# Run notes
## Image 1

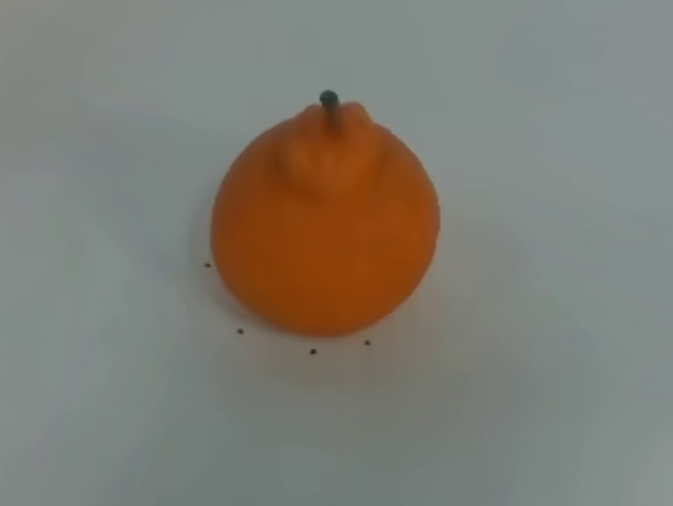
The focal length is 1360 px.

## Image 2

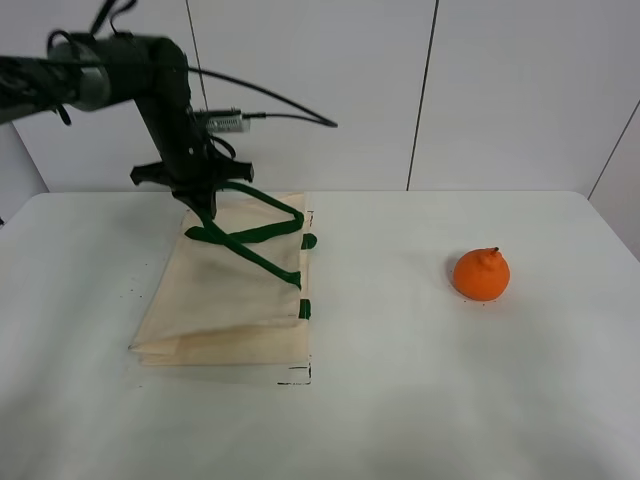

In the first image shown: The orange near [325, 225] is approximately 7.7 centimetres in width.
